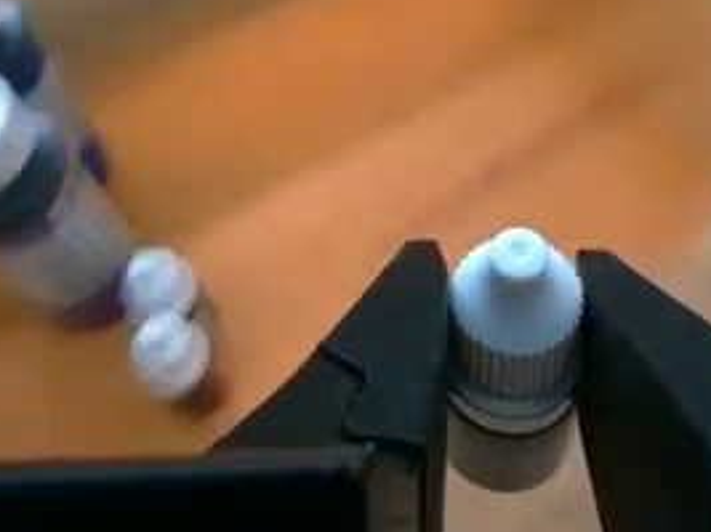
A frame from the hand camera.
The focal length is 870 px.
**Hauling the white cap at pixel (171, 347) over to the purple-capped bottle at pixel (11, 190), which side of the white cap at pixel (171, 347) is the trailing side, left or right?**
right

**In a top-to-bottom list of what's in the photo, would the purple-capped bottle at pixel (11, 190) be placed after the white cap at pixel (171, 347)?**
no

**If the purple-capped bottle at pixel (11, 190) were moved slightly leftward in the frame, would it get farther from the white cap at pixel (171, 347) in the image?**
yes

**In top-left-origin pixel coordinates, is the y of the purple-capped bottle at pixel (11, 190) minus the y of the white cap at pixel (171, 347) positive or negative?**
negative

